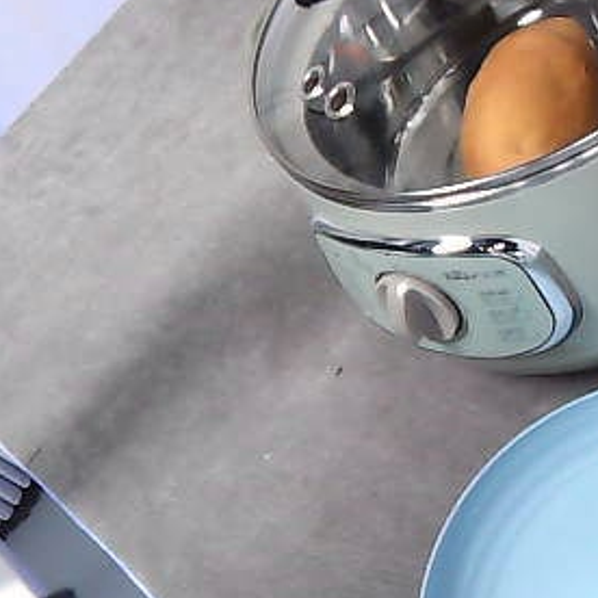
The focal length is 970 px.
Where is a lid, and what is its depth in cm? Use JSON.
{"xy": [365, 72], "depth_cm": 46.7}
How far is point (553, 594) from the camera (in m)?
0.406
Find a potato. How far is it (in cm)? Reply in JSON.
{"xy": [534, 100], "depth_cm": 41.1}
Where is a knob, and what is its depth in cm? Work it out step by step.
Location: (419, 310)
Edges: (378, 293), (460, 328)
Span in the image = √((460 - 378)² + (328 - 293)²) = 89 px
True span ≈ 3.7 cm
Distance = focal length × true span / span in the image = 970 × 3.7 / 89 = 40.3 cm
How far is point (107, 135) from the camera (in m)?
0.757
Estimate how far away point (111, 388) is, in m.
0.604
